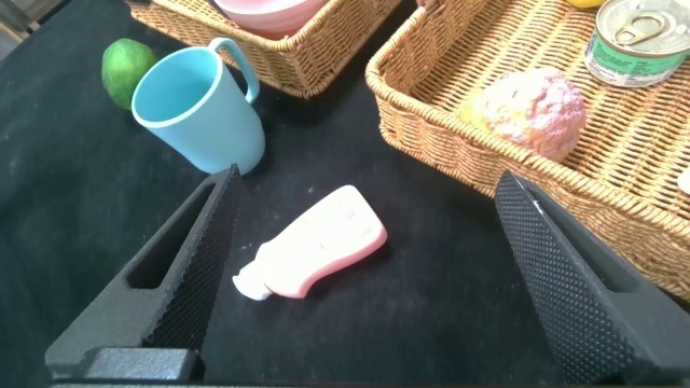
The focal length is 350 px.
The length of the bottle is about 11.3cm.
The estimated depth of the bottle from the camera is 25.0cm.
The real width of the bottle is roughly 4.8cm.
